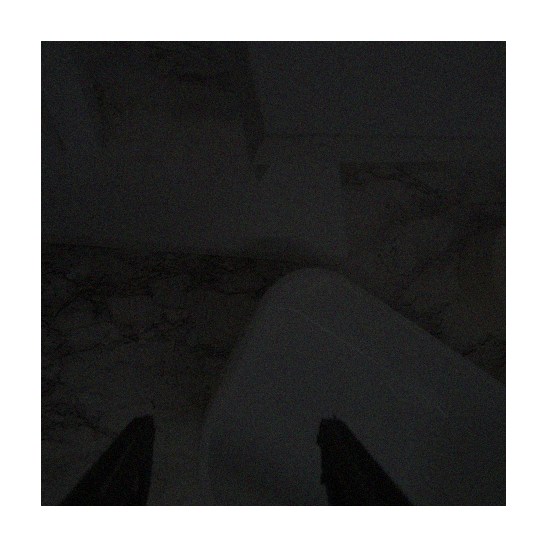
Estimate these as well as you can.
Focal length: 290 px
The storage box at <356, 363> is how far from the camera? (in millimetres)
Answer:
Roughly 266 millimeters
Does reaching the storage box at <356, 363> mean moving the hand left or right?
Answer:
Right
